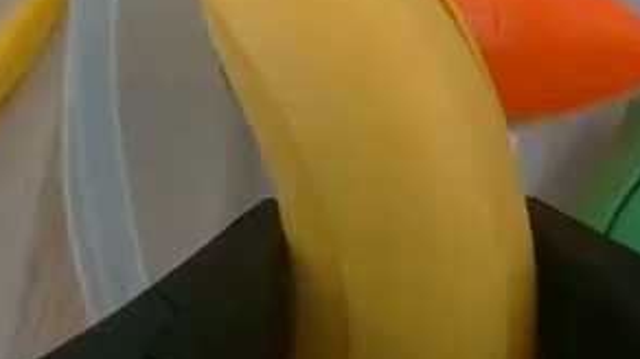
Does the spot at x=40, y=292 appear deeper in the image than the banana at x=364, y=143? yes
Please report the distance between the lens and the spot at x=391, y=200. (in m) 0.082 metres
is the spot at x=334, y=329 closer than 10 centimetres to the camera yes
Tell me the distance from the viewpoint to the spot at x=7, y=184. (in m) 0.173 metres
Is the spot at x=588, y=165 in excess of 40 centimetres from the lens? no
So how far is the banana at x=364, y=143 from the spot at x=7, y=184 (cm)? 12.1 centimetres
